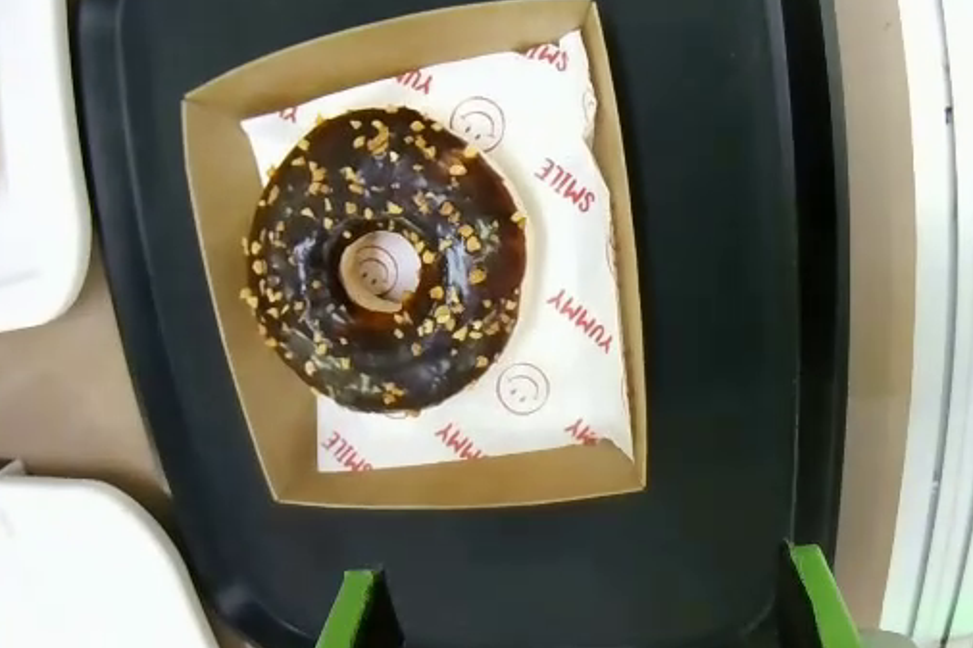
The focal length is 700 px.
estimated width of the square brown cardboard holder located at (x=304, y=72) = 13.6 centimetres.
